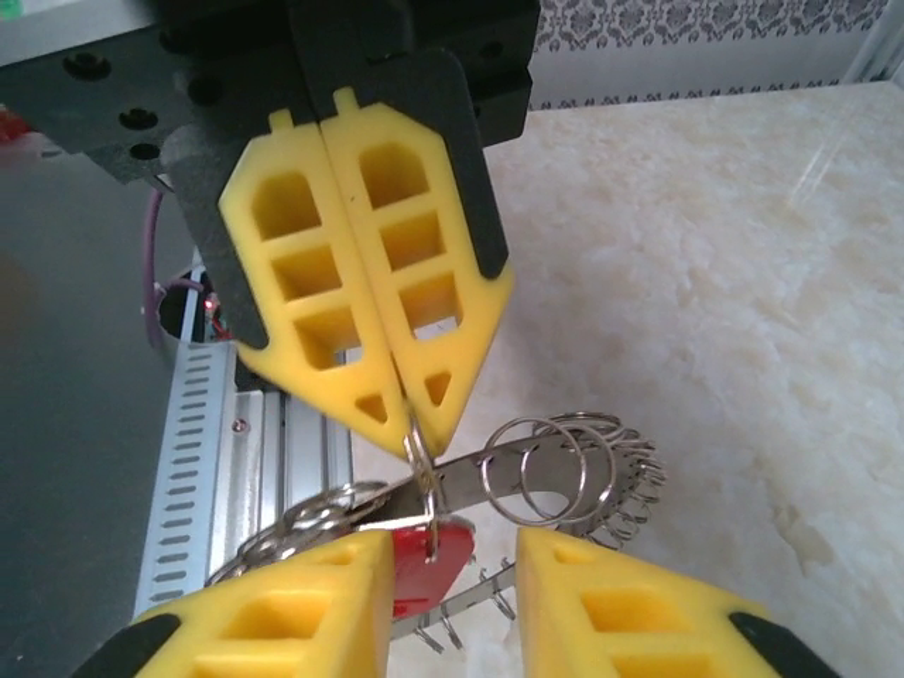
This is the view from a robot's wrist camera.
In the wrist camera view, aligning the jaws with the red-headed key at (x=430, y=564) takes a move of 5 mm to the left and 19 mm down.
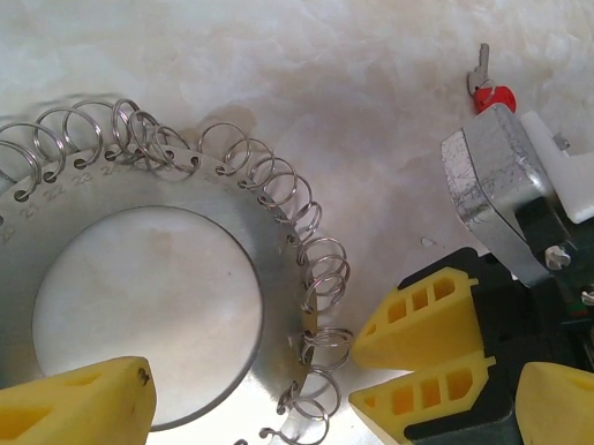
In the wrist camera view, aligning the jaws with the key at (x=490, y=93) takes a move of 108 mm to the right and 11 mm up.
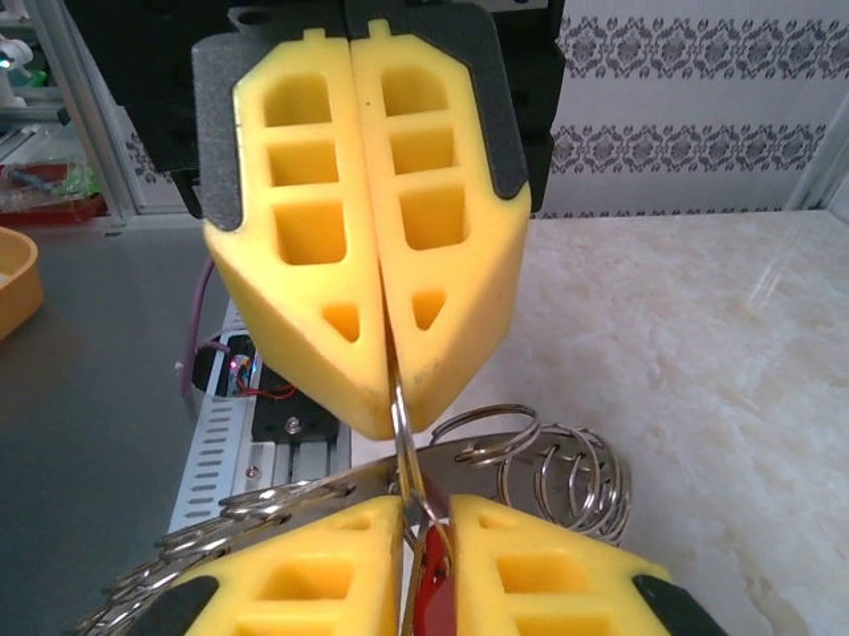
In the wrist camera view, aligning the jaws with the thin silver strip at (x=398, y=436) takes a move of 5 mm to the left and 23 mm up.
